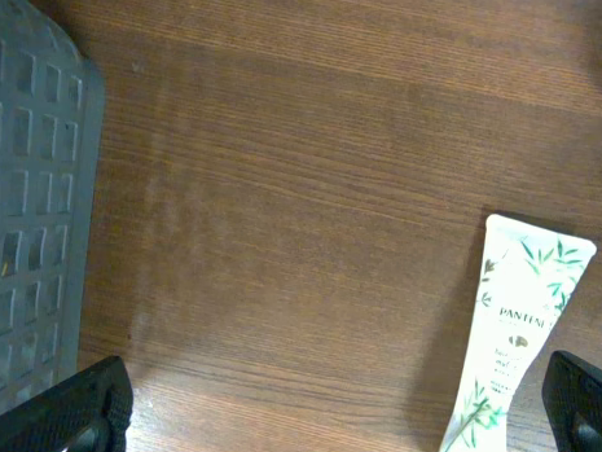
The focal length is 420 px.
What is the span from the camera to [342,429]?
0.338 meters

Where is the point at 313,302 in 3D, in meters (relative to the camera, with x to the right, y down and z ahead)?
(0.011, 0.061, 0.338)

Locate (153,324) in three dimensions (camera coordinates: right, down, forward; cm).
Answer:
(-12.2, 8.2, 36.3)

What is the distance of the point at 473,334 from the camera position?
29.8 centimetres

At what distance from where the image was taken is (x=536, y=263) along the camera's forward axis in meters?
0.279

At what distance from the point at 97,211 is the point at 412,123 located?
26.8cm

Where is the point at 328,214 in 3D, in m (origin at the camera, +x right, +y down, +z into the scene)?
(0.022, -0.009, 0.333)

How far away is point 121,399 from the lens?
9.8 cm

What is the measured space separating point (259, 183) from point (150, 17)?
161 mm

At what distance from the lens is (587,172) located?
0.296m

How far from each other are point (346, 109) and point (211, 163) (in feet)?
0.382

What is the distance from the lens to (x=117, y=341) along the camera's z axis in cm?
37.0

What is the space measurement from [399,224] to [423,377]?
12.3cm

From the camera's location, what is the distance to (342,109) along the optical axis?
1.074ft

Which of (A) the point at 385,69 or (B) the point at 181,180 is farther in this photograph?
(B) the point at 181,180

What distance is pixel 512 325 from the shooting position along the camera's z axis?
276mm

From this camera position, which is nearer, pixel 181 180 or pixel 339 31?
pixel 339 31

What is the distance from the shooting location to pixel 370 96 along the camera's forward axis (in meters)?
0.323

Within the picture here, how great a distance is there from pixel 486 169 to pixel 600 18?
0.137 meters

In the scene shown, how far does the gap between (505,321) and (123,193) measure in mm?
314

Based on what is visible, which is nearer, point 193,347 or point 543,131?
point 543,131
